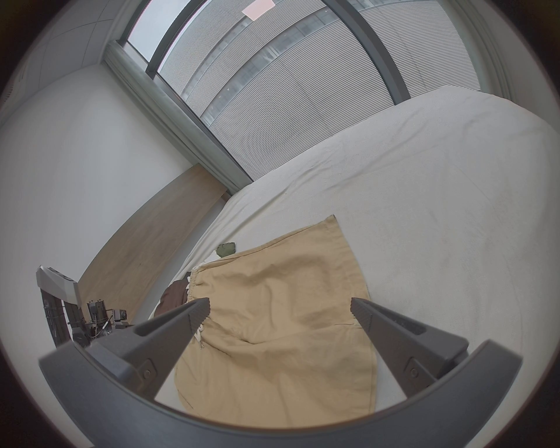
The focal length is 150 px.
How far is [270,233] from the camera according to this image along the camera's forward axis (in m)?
0.46

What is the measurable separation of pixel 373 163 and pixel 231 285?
508 millimetres

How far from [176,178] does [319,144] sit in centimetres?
112.1

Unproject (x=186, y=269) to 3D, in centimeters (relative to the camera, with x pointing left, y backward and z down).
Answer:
(52.9, -76.6, 25.1)

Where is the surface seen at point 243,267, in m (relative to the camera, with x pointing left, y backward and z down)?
(0.093, -0.382, 0.109)

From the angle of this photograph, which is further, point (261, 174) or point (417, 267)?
point (261, 174)

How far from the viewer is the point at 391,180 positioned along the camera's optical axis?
0.28 m

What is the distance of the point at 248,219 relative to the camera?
2.144 feet

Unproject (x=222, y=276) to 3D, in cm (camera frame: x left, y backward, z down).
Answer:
(15.9, -39.9, 14.4)

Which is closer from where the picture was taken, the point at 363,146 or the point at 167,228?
the point at 363,146

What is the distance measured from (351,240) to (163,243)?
110.3 centimetres

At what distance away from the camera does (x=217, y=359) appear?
0.24 m

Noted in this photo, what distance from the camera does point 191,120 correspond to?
100.0 cm

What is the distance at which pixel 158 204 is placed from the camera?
915 mm

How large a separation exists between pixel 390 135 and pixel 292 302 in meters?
0.61

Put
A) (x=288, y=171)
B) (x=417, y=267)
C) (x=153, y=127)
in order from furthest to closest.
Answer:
1. (x=153, y=127)
2. (x=288, y=171)
3. (x=417, y=267)

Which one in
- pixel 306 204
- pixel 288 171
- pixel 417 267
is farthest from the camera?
pixel 288 171

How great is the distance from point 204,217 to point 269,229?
3.112 ft

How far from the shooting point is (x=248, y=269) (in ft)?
1.19

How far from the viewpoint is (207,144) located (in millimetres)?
1102

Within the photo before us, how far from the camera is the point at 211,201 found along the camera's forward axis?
4.116 feet

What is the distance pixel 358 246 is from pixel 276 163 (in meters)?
1.15

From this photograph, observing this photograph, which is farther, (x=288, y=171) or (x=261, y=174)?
(x=261, y=174)
